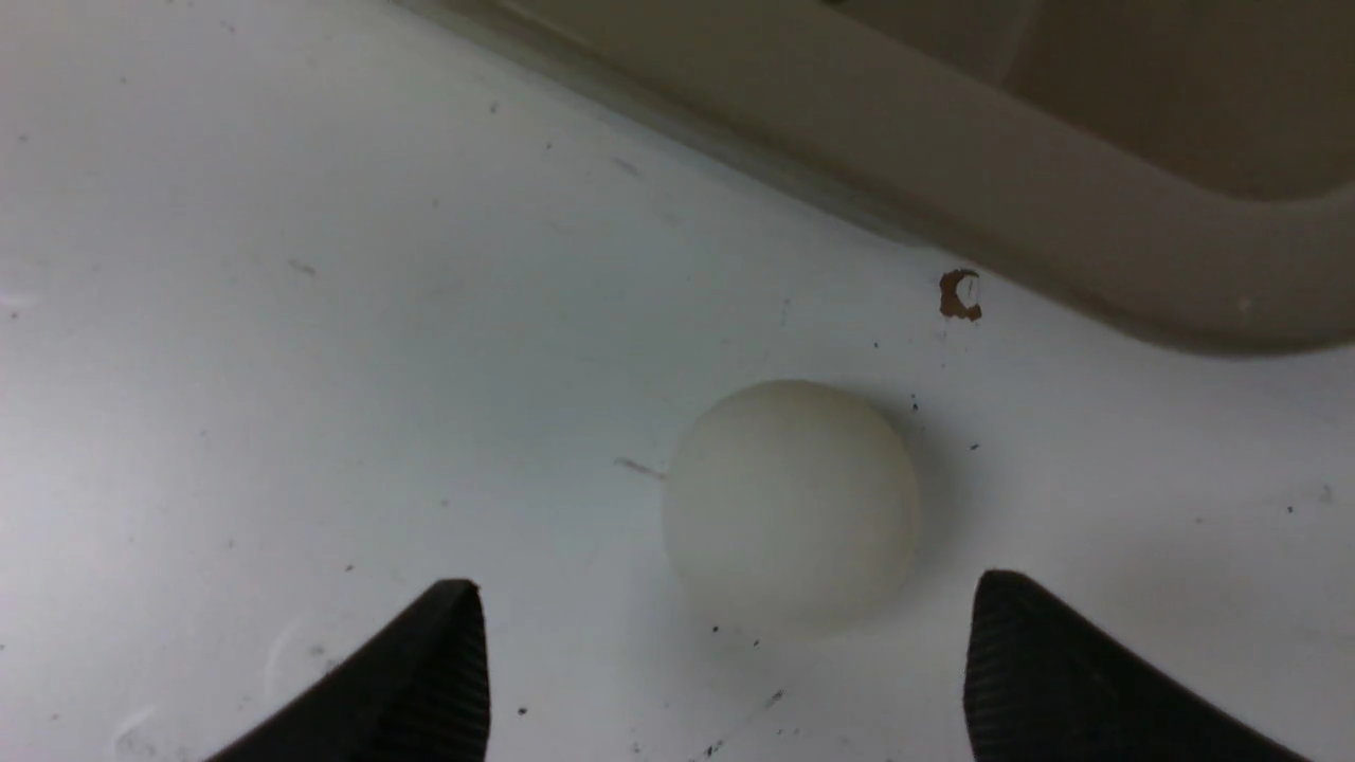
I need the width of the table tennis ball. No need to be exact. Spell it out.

Five centimetres.

